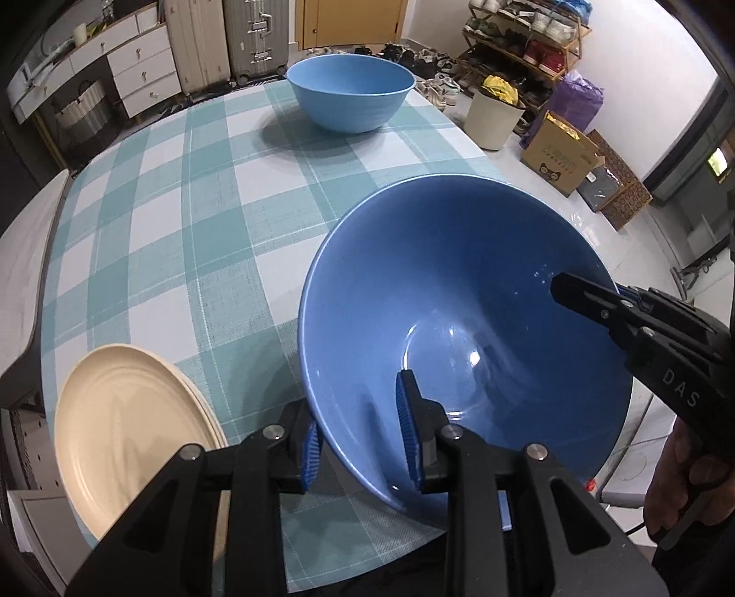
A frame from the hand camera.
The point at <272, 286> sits 24.1 cm from the camera.
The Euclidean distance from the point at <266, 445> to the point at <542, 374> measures 16.7 cm.
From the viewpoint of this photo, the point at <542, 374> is 15.5 cm away.
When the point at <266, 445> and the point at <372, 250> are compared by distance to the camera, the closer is the point at <266, 445>.
